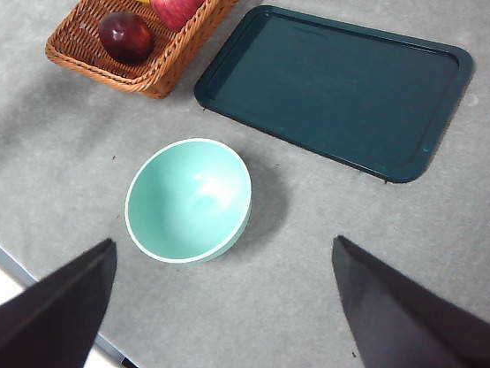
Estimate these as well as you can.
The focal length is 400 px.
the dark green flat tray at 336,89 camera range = 428 millimeters
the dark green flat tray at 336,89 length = 270 millimeters
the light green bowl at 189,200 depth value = 416 millimeters
